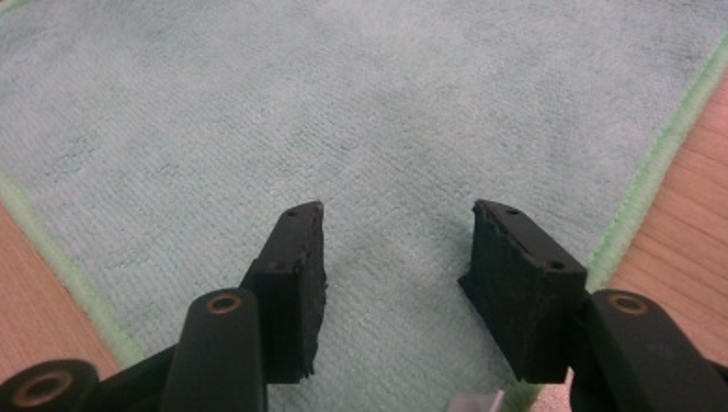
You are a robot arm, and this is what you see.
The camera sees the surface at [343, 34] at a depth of 17.2 cm.
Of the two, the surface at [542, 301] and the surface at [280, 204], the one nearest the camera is the surface at [542, 301].
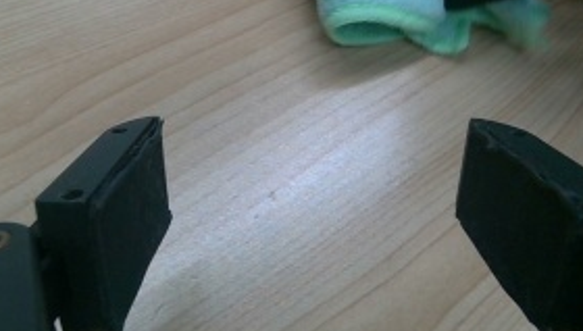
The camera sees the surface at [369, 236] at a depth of 15.4 cm.
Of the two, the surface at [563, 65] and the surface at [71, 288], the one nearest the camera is the surface at [71, 288].
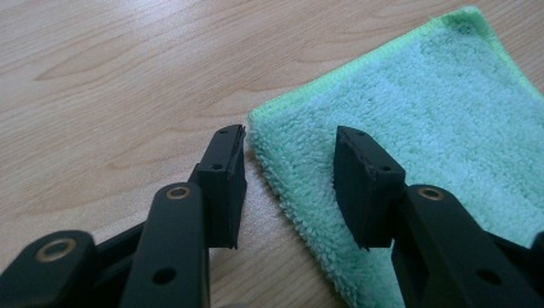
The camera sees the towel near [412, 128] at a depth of 10.7 cm.
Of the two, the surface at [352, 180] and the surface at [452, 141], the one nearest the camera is the surface at [352, 180].
